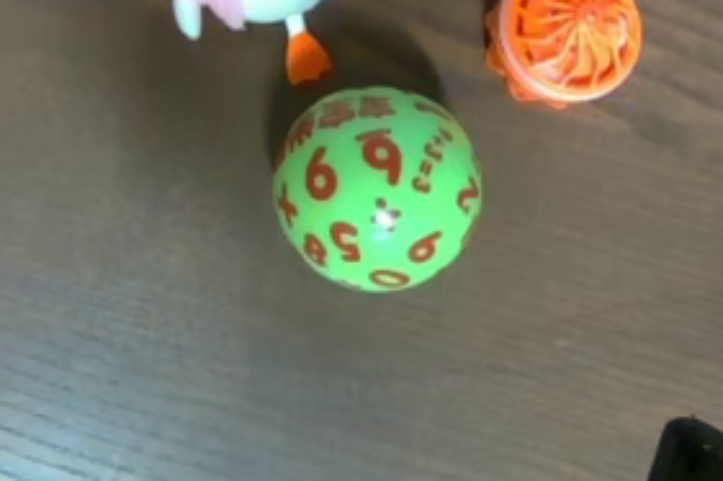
Is the green ball seen at (376,183) narrow enough to fit in a gripper that opens to 3 cm? Answer yes or no.
no
In the picture, would the orange toy seen at (567,27) be moved right or left to get to the green ball seen at (376,183)?
left
To drag the green ball seen at (376,183) across to the orange toy seen at (567,27), does it go up or down in the image?
up
